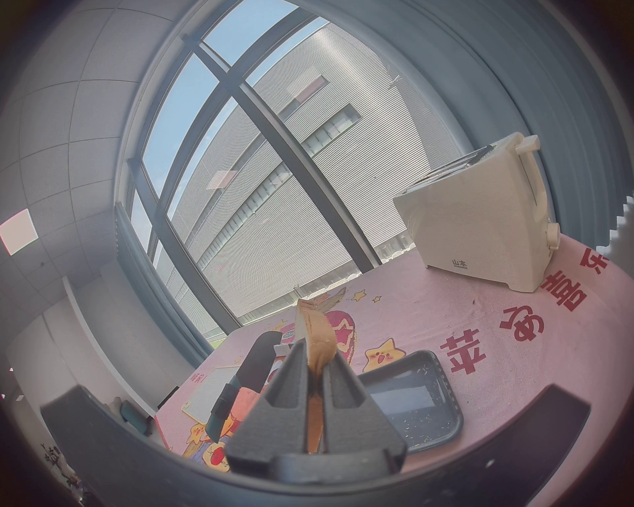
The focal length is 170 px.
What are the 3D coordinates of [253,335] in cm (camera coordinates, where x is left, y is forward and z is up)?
(19.8, 48.8, -25.6)

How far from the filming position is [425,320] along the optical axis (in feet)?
0.655

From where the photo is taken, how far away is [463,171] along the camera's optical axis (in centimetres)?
12.6

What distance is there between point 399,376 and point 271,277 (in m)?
0.961

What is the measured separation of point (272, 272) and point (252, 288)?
237mm

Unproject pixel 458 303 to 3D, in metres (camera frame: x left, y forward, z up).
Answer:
(-0.189, 0.181, -0.066)

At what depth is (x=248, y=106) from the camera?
0.594 meters

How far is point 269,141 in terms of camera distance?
630mm

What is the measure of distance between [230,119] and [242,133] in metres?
0.129

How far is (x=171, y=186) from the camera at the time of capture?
101.4 centimetres

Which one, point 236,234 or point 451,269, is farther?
point 236,234

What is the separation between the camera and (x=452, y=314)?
0.574ft

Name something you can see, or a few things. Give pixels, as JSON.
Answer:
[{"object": "bread", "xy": [316, 340]}]

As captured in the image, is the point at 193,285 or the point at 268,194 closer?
the point at 268,194

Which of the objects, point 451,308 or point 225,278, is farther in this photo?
point 225,278

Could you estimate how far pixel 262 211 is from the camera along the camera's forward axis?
0.858 m

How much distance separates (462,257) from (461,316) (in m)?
0.076

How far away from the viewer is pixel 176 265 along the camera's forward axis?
3.871ft
